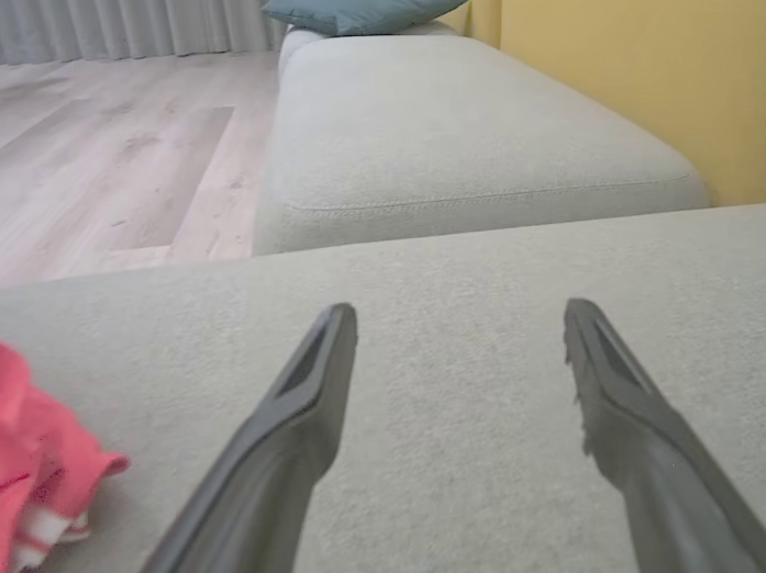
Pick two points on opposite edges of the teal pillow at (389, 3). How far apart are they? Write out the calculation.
Actual size ≈ 64.4 cm
Edge pixels: (263, 8), (467, 0)
Apparent size = √((467 - 263)² + (8 - 0)²) = 204 px
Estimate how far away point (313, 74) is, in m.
1.06
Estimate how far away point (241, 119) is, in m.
2.06
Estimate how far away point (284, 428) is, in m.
0.08
